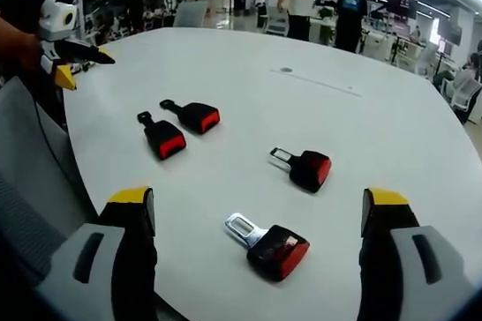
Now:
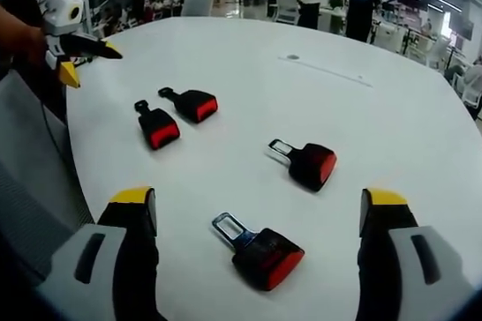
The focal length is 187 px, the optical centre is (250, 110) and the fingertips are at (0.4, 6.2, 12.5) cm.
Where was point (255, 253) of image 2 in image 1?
[266, 248]
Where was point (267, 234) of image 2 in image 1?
[276, 229]
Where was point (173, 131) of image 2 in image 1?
[180, 142]
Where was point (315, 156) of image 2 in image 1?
[313, 162]
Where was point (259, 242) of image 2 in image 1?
[269, 237]
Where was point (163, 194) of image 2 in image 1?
[174, 201]
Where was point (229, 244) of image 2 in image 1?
[241, 242]
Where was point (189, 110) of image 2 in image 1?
[193, 122]
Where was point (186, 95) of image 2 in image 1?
[189, 108]
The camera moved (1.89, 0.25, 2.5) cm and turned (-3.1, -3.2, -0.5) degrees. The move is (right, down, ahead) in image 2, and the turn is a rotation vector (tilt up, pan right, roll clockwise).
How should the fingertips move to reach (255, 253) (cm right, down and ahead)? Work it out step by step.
In image 1: (266, 248)
Lens distortion: too large to triangulate
Depth by eye: about 12.2 cm
Right of the camera: about 0.4 cm
Down from the camera: about 12.0 cm
Offset = (right, down, depth) - fingertips = (0.4, 12.0, 12.2) - (0.4, 6.2, 12.5) = (0.0, 5.8, -0.3) cm
Would the fingertips close on that exact spot? no
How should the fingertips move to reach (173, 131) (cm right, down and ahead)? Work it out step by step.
In image 1: (180, 142)
Lens distortion: small
Corrected for the turn = (180, 142) rotated by (3.1, 3.2, 0.5) degrees = (192, 131)
Parallax in x = 192 - 173 = 19 px
Pixels from centre = 192 - 250 = -58 px
Depth = (focal length * move right - pixels from centre * move ahead) / parallax = (187 * 1.89 - (-58) * 2.5) / 19 = (353.43 - (-145)) / 19 = 498.43 / 19 = 26.2 cm
Right of the camera: about -11.5 cm
Down from the camera: about 3.2 cm
Offset = (right, down, depth) - fingertips = (-11.5, 3.2, 26.2) - (0.4, 6.2, 12.5) = (-11.9, -3.0, 13.7) cm
Would the fingertips close on that exact spot? no
